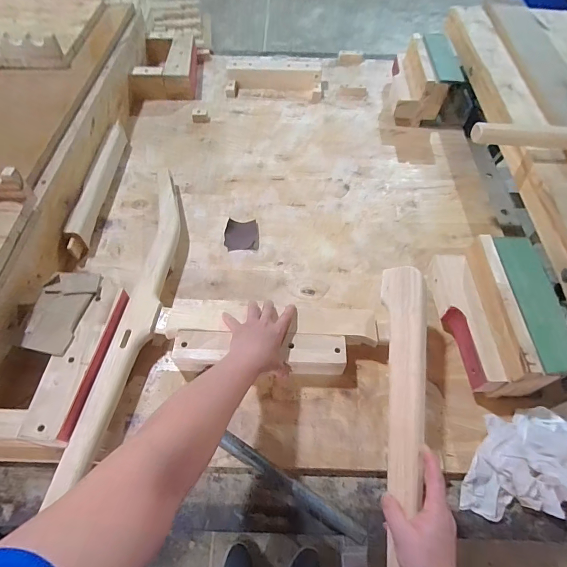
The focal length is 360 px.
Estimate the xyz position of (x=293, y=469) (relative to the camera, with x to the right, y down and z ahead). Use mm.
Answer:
(15, 283, 549)

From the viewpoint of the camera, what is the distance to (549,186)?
0.648 m

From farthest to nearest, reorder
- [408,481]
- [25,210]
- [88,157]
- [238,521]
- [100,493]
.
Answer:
[88,157]
[25,210]
[238,521]
[408,481]
[100,493]

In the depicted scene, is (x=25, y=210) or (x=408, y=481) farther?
(x=25, y=210)

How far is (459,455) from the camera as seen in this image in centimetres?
55.8

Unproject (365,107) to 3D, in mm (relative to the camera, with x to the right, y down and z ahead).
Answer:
(238, -511, 1047)

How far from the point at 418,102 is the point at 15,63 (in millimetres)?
1012

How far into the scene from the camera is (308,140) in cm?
97.0

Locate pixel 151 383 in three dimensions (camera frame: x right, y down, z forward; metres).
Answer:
(-0.225, 0.170, 0.617)

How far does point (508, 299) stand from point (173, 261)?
2.017 ft

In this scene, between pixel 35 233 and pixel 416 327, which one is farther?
pixel 35 233

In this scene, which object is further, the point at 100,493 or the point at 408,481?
the point at 408,481

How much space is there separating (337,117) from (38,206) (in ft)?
2.551

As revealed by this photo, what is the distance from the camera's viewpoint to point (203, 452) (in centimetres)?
34.9

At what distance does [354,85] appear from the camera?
1070 millimetres

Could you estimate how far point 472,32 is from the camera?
36.91 inches

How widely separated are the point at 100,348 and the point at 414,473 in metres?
0.492

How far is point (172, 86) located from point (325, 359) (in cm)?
90.4

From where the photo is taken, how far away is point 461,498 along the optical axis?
0.543m

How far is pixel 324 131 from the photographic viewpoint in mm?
989

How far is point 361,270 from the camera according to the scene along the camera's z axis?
0.747m

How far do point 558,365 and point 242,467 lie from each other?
19.18 inches

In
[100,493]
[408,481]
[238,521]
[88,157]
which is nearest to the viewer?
[100,493]
